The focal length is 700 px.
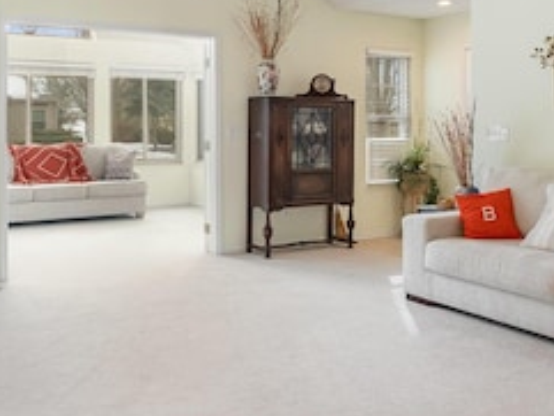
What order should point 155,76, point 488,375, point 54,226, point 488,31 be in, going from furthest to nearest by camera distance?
point 155,76 > point 54,226 > point 488,31 > point 488,375

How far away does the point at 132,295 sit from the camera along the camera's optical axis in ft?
15.9

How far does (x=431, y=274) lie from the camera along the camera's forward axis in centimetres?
450

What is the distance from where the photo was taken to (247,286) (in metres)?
5.08

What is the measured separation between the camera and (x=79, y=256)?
626 cm

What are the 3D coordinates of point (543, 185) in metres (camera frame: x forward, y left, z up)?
(4.55, -1.70, 0.16)

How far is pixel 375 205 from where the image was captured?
7111mm

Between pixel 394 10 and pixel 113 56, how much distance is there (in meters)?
4.26

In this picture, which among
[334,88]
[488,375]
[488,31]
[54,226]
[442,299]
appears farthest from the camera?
[54,226]

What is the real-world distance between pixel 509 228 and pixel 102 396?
2716mm

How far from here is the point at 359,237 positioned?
6988 mm

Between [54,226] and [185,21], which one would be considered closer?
[185,21]

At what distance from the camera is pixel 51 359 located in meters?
3.55

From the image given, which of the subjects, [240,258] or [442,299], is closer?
[442,299]

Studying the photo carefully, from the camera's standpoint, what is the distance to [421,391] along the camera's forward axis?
3151mm

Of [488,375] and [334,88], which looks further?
[334,88]

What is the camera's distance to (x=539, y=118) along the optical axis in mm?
5058

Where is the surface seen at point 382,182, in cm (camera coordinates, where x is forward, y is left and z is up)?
(712, -106, 28)

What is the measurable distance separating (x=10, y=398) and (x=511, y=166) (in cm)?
369

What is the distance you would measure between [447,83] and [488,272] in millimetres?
3366

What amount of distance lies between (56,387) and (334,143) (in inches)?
148

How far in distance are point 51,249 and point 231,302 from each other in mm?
2679

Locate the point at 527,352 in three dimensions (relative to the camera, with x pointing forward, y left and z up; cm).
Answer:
(371, -126, -71)
